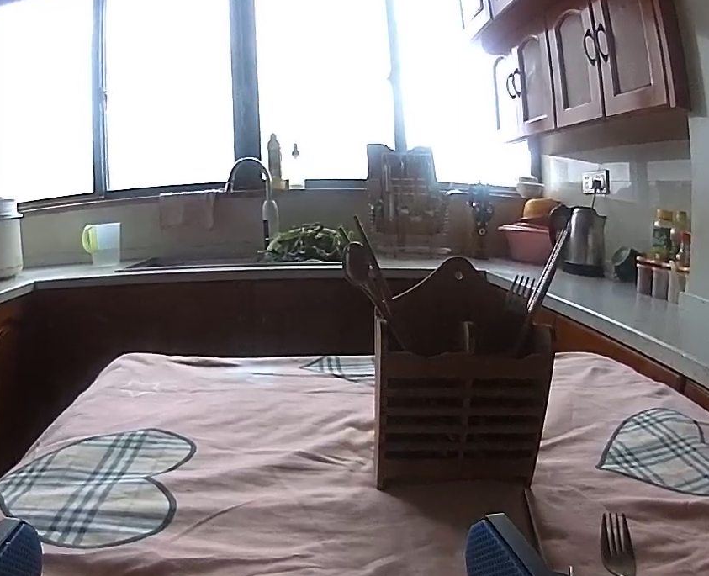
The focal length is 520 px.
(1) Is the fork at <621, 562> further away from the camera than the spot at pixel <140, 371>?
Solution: no
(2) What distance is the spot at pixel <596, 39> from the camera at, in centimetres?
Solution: ~122.6 cm
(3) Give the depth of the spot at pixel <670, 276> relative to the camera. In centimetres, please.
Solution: ~114.6 cm
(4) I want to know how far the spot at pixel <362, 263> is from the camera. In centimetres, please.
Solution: ~42.5 cm
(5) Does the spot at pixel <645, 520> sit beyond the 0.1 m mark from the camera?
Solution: yes
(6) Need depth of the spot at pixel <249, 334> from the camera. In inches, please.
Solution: ~59.7 in
